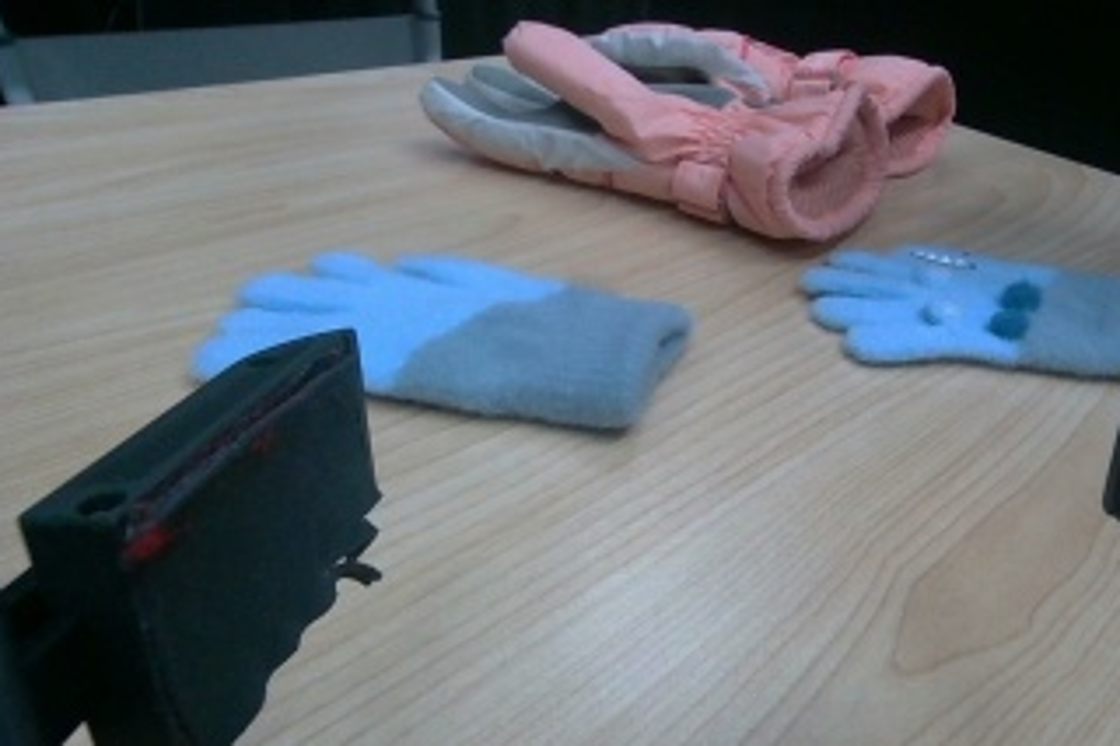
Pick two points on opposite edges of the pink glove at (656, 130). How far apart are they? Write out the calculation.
True size: about 21.4 cm
Opposite edges: (427, 85), (880, 174)
Apparent size = sqrt((880 - 427)^2 + (174 - 85)^2) = 462 px
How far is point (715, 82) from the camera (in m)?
0.39
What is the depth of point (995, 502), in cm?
19.3
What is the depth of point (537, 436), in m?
0.20
